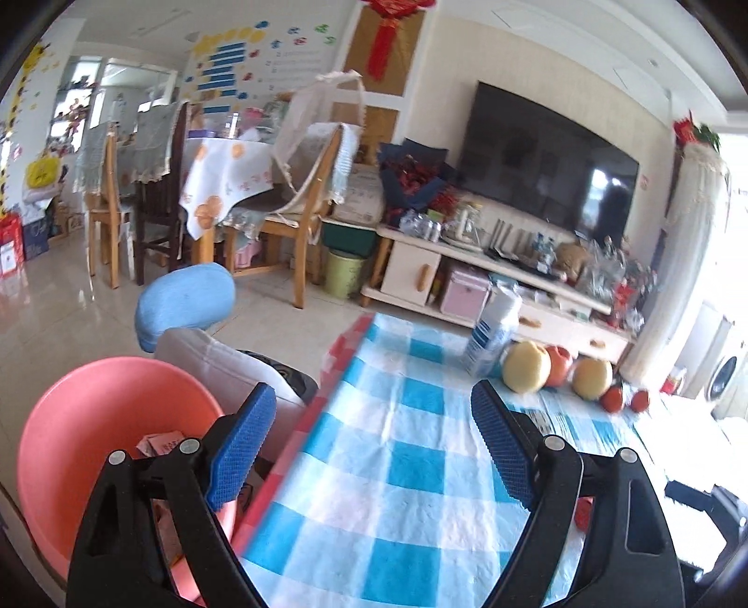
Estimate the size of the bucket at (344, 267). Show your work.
Real span: about 25.6 cm
Edge pixels: (337, 297), (347, 253)
Span in the image = sqrt((347 - 337)^2 + (297 - 253)^2) = 45 px
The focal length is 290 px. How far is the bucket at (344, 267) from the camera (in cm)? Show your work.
Depth = focal length * real span / span in the image = 290 * 25.6 / 45 = 165.0 cm
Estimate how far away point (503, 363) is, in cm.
40.4
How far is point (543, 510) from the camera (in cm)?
4.4
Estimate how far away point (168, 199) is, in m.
0.95
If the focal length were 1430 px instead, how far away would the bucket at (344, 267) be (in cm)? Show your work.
Depth = focal length * real span / span in the image = 1430 * 25.6 / 45 = 813.5 cm
